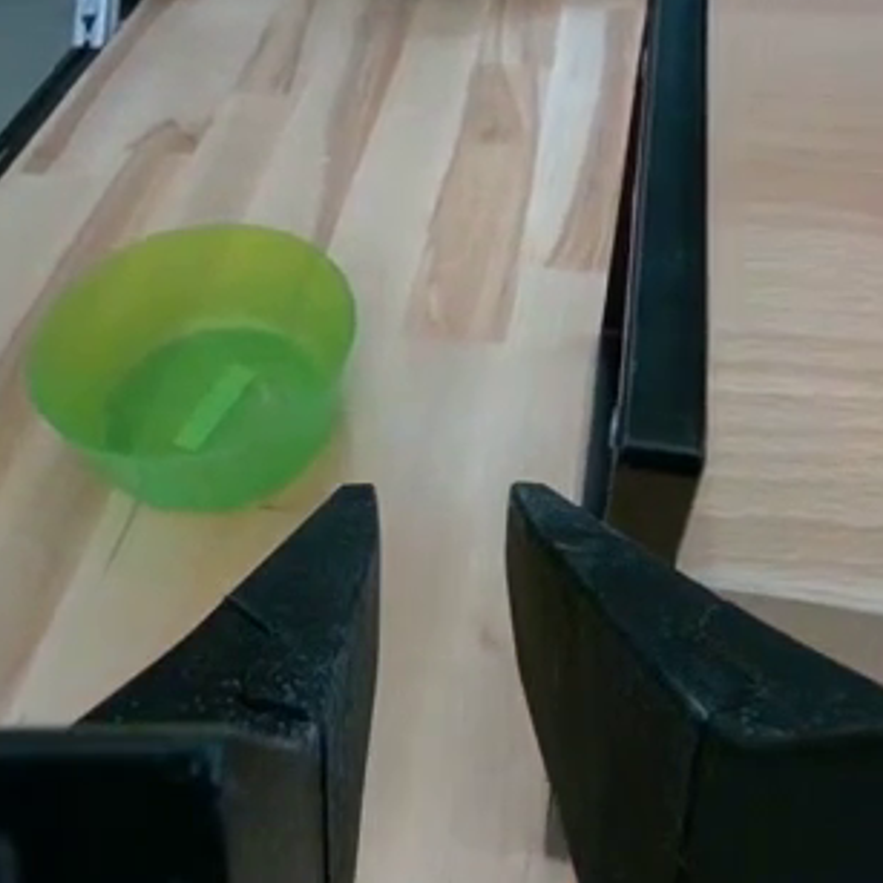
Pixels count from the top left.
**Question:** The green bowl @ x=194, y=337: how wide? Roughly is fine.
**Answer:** 12 centimeters

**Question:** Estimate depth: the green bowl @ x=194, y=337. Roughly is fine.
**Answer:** 40 centimeters

